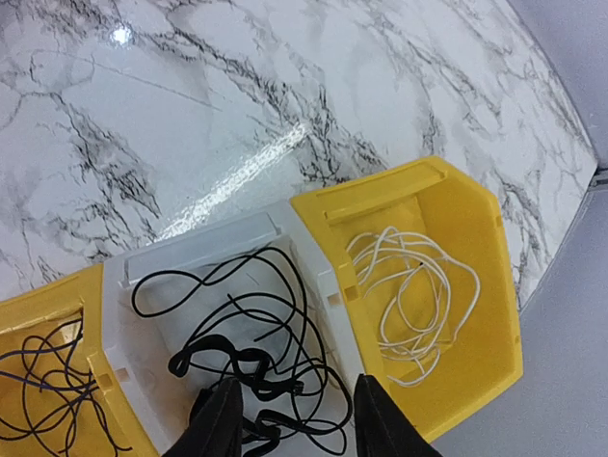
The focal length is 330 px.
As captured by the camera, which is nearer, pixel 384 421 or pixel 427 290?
pixel 384 421

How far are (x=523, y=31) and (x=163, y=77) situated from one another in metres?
0.439

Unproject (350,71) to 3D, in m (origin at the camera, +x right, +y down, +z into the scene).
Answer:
(0.038, -0.128, 0.250)

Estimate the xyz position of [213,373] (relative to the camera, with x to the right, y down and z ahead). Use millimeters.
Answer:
(-64, 103, 214)

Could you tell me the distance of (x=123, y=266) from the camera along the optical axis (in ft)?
0.556

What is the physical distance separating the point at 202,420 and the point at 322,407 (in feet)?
0.628

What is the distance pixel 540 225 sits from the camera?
308 millimetres

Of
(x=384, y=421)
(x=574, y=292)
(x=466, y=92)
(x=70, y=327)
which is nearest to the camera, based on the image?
(x=384, y=421)

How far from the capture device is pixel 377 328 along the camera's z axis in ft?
0.812

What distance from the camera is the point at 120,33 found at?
203 mm

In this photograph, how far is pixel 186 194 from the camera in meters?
0.217

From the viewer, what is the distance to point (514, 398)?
0.887 feet

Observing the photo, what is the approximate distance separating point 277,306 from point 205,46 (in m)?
0.201

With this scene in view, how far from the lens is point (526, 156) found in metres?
0.304

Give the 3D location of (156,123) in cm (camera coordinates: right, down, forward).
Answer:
(-10.4, -7.4, 21.1)

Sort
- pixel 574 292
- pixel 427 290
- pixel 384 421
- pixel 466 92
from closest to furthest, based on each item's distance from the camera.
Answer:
pixel 384 421, pixel 427 290, pixel 466 92, pixel 574 292

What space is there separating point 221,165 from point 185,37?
0.360 feet

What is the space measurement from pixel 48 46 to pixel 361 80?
0.872 ft

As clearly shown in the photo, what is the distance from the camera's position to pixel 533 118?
1.024 feet

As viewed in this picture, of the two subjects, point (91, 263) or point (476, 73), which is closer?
point (91, 263)

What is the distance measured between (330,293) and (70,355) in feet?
0.605

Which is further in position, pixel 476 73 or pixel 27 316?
pixel 476 73

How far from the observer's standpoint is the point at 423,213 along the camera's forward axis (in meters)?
0.255
